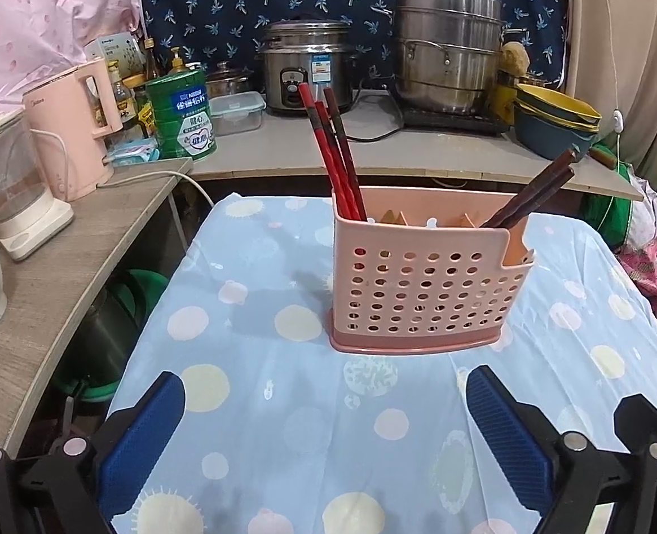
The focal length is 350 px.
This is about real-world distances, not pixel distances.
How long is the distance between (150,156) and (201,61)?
24.36 inches

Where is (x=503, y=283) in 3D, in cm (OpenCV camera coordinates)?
(15.7, 1.4, 28.3)

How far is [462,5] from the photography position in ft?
1.831

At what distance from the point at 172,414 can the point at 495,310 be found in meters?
0.300

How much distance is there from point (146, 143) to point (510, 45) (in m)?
0.965

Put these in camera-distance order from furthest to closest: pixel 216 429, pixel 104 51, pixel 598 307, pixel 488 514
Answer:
pixel 104 51 → pixel 598 307 → pixel 216 429 → pixel 488 514

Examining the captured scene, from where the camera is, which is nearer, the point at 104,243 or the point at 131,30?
the point at 104,243

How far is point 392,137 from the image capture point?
728mm

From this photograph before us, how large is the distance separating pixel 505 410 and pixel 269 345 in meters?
0.276

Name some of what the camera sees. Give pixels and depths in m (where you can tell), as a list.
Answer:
- green can (183, 119): 0.600 m
- steel steamer pot (451, 50): 0.623 m
- white appliance (23, 197)
- blue dotted tablecloth (299, 467): 0.245 m
- pink perforated utensil basket (426, 282): 0.278 m
- wooden counter (39, 297): 0.327 m

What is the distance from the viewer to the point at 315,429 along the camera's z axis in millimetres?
270

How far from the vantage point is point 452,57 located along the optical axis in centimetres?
63.5

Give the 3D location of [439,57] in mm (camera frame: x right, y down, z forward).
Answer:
(248, -464, 642)

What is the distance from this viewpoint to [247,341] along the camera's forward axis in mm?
337

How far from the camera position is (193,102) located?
0.591 metres

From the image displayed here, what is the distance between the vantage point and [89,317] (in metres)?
0.487

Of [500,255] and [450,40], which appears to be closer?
[500,255]

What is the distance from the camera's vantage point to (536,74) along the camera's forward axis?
32.78 inches
